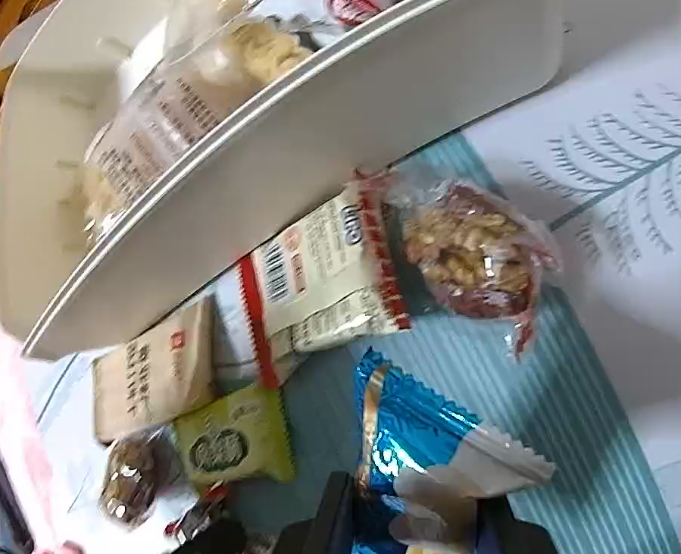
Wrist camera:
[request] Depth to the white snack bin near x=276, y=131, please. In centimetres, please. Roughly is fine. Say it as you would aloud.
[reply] twelve centimetres
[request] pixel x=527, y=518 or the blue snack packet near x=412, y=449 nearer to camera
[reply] the blue snack packet near x=412, y=449
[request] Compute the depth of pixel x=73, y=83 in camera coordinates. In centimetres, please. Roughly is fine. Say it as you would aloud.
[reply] thirty centimetres
